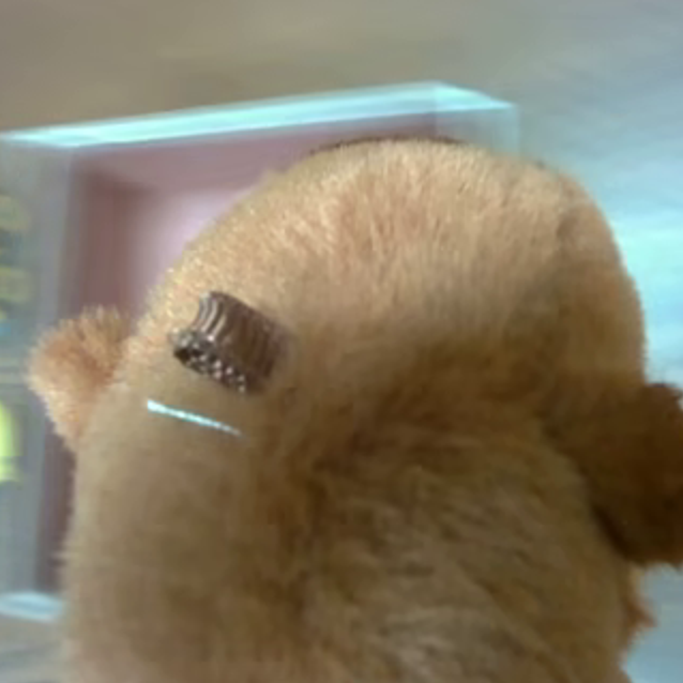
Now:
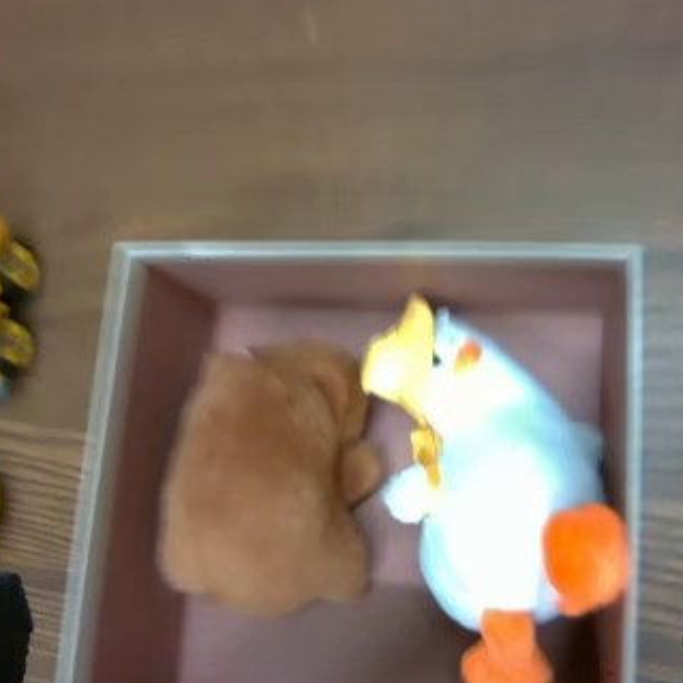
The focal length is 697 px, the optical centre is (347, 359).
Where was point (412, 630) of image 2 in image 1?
hidden
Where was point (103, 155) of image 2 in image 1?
[48, 86]
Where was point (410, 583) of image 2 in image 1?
hidden
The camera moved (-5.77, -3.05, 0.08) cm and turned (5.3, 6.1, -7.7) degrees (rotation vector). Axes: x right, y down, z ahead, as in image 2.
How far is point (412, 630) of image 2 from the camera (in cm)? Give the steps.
Match in image 1: hidden, so can't triangulate
Depth ≈ 31.4 cm
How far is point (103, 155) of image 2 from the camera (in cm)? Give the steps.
Match in image 1: (48, 86)
Lens distortion: small
Without the rotation = (48, 86) rotated by (-5.3, -6.1, 7.7) degrees = (5, 104)
Disparity in x = 5 - 103 = -98 px
Pixels from centre = 5 - 347 = -342 px
Depth = (focal length · move right - pixels from centre · move ahead) / disparity = (697 · (-5.77) - (-342) · 0.08) / (-98) = (-4021.69 - (-27.36)) / (-98) = -3994.33 / (-98) = 40.8 cm
